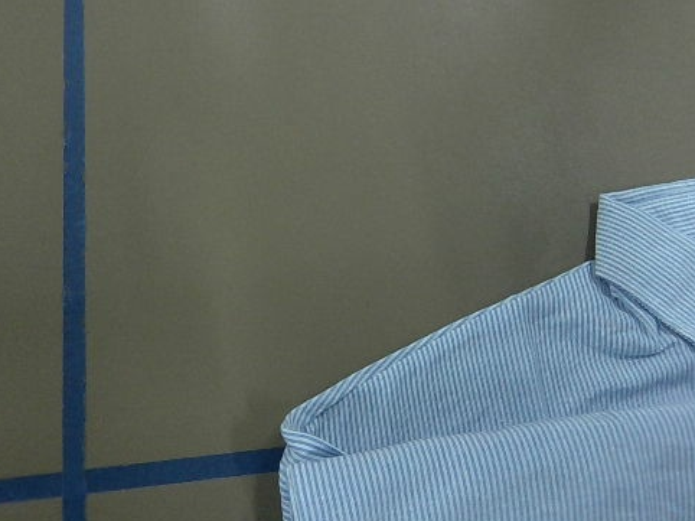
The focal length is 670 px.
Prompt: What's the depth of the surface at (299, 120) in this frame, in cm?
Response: roughly 33.2 centimetres

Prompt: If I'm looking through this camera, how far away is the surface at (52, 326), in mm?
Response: roughly 298 millimetres

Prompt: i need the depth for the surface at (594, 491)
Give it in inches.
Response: roughly 10.7 inches

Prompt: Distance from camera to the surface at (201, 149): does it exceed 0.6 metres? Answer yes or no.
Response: no

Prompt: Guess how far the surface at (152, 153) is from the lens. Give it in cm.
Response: roughly 32.1 centimetres

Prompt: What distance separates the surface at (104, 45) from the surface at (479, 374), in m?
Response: roughly 0.244 metres

